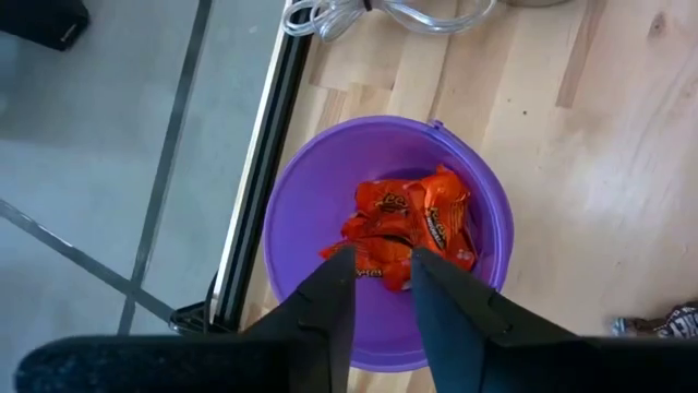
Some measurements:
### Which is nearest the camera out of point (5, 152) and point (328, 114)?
point (328, 114)

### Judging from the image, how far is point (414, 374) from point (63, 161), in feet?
7.7

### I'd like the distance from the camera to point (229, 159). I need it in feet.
4.8

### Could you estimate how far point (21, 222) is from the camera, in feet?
6.7

